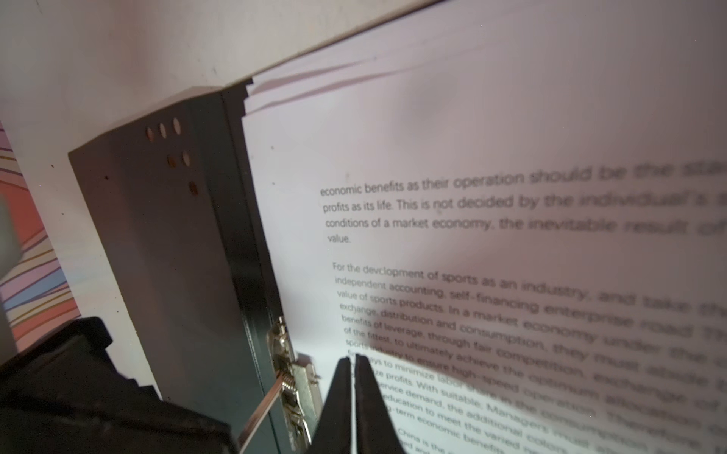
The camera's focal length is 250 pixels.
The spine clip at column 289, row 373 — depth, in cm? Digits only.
14.3
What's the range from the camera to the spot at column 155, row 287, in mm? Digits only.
208
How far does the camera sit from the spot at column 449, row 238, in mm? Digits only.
77
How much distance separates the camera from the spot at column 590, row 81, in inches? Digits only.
2.1
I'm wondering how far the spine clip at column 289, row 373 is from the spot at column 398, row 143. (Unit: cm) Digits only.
13.0
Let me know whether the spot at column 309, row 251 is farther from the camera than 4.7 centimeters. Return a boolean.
True
